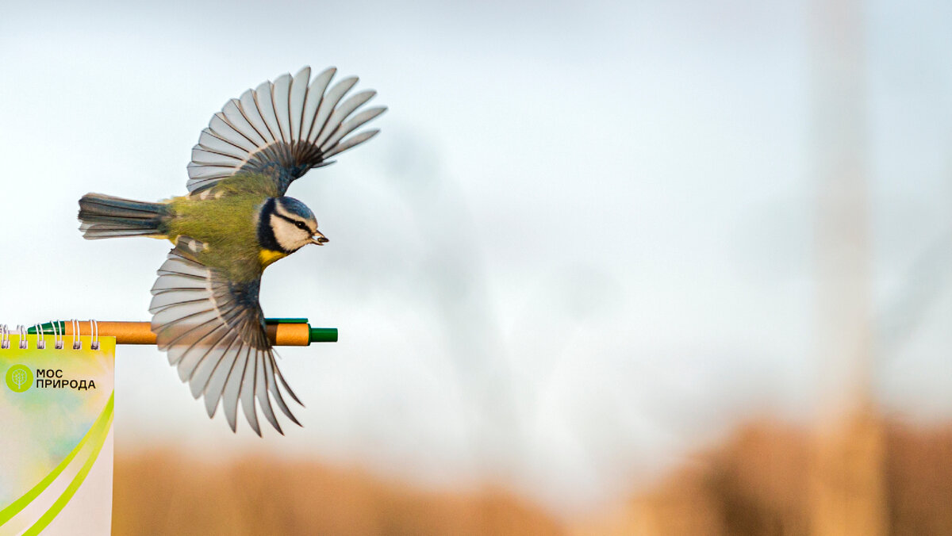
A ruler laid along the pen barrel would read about 14 cm.
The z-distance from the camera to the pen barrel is 50 cm.
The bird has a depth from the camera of 53 cm.
